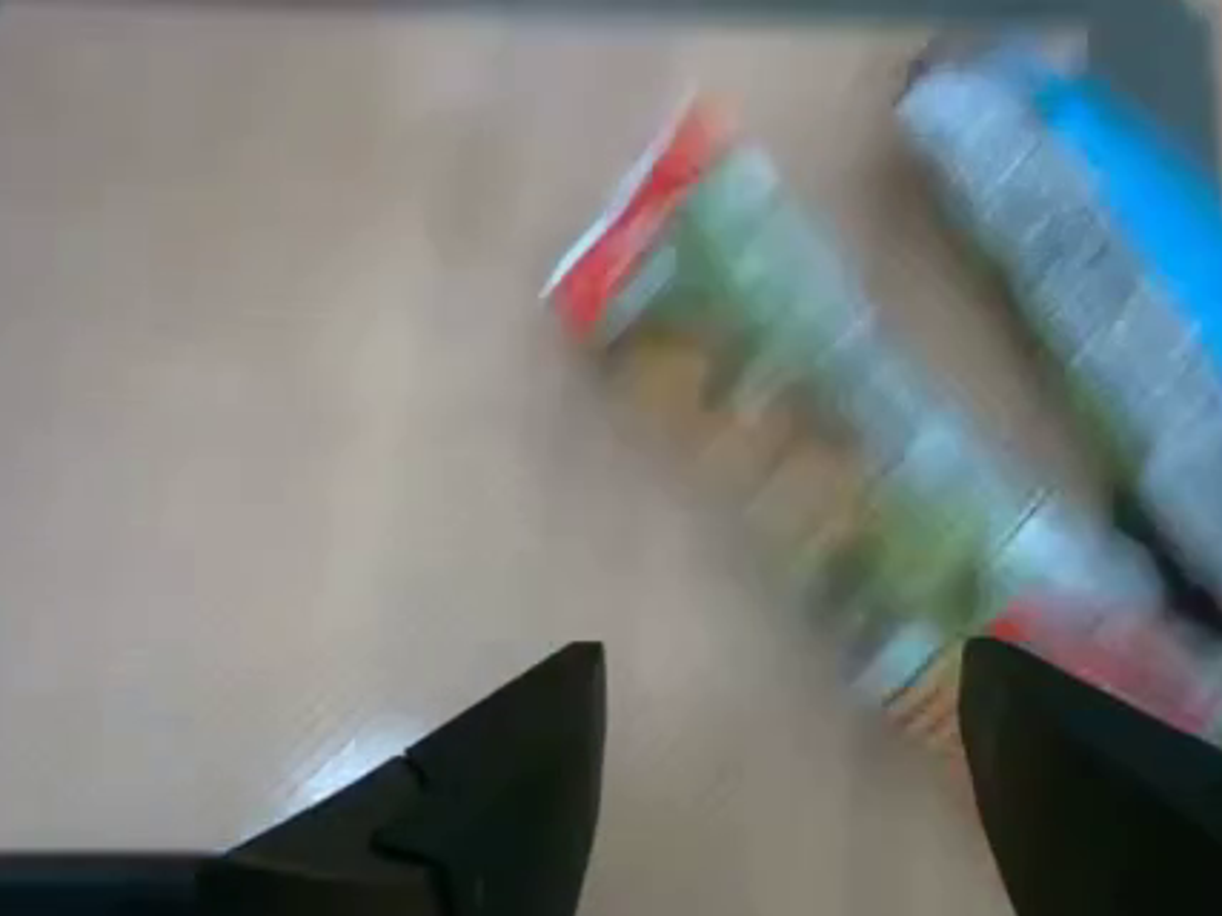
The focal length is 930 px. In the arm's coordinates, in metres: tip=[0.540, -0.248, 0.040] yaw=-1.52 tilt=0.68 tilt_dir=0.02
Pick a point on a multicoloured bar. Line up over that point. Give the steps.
Multicoloured bar: at (842, 490)
Going straight down, the gripper lands at: (765, 723)
Gap right in the image ≈ 0.011 m
Gap up in the image ≈ 0.031 m
Image right, in the arm's axes = (cos(yaw), sin(yaw)) = (cos(-1.52), sin(-1.52)) = (0.051, -0.999)
Image up, in the arm's axes = (-sin(yaw), cos(yaw)) = (0.999, 0.051)
Move = gap right × image right + gap up × image up = 0.011 × (0.051, -0.999) + 0.031 × (0.999, 0.051) = (0.032, -0.009) m
Goal = tip + move = (0.540, -0.248) + (0.032, -0.009) = (0.572, -0.257) m
Length of the move = √(0.032² + (-0.009)²) = 0.033 m
Already lined up (within 0.02 m)? 0.033 ≥ 0.02, so no
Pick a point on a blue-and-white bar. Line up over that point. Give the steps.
Blue-and-white bar: at (1214, 373)
Going straight down, the gripper lands at: (765, 723)
Gap right in the image ≈ 0.064 m
Gap up in the image ≈ 0.047 m
Image right, in the arm's axes = (cos(yaw), sin(yaw)) = (cos(-1.52), sin(-1.52)) = (0.051, -0.999)
Image up, in the arm's axes = (-sin(yaw), cos(yaw)) = (0.999, 0.051)
Move = gap right × image right + gap up × image up = 0.064 × (0.051, -0.999) + 0.047 × (0.999, 0.051) = (0.050, -0.062) m
Goal = tip + move = (0.540, -0.248) + (0.050, -0.062) = (0.590, -0.310) m
Length of the move = √(0.050² + (-0.062)²) = 0.080 m
Already lined up (within 0.02 m)? 0.080 ≥ 0.02, so no
